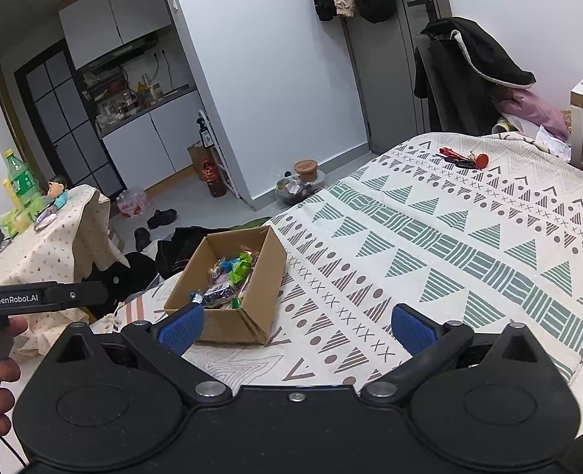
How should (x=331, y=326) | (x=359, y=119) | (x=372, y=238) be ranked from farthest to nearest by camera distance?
(x=359, y=119) → (x=372, y=238) → (x=331, y=326)

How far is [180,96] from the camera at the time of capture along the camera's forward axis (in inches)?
88.52

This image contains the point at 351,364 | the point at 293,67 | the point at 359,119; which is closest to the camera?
the point at 351,364

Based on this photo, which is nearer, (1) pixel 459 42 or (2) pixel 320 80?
(1) pixel 459 42

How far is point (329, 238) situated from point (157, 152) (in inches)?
90.99

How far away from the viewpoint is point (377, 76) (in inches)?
58.94

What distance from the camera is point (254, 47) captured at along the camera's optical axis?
1291 mm

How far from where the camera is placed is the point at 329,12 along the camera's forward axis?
1.234m

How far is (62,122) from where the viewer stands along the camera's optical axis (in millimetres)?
2118

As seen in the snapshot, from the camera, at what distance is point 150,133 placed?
2.248 meters

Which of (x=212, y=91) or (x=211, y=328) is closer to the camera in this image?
(x=211, y=328)

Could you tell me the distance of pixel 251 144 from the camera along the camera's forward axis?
1.541 meters

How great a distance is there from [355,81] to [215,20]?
95.2cm

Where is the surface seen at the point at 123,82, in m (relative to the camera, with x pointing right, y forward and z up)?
(-1.666, 2.243, 1.516)

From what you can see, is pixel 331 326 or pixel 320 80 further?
pixel 320 80

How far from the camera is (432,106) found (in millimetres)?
941

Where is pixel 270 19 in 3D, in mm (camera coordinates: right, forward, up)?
(-119, 1245, 1163)

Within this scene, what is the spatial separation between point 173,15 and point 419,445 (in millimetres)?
1780

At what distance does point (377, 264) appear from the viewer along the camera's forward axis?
49.9cm

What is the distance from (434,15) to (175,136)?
7.348 feet

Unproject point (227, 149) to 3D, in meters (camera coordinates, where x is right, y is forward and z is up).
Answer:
(-0.367, 1.584, 0.494)

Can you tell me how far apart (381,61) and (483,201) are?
4.168 ft
